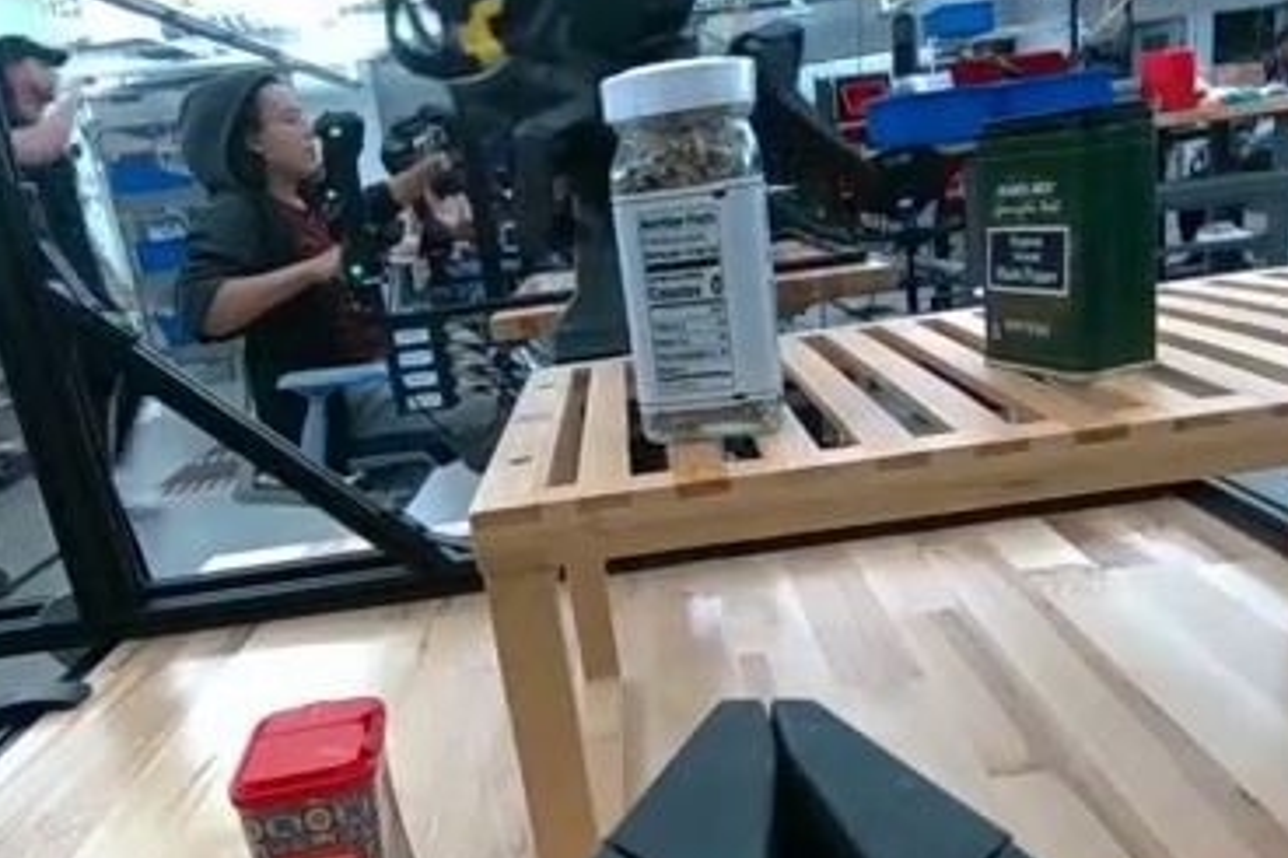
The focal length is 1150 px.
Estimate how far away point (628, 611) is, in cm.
69.4
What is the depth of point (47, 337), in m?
0.71
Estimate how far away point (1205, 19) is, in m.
4.04
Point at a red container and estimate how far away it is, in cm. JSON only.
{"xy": [309, 789], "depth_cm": 36.5}
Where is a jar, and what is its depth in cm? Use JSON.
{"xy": [677, 103], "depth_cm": 33.6}
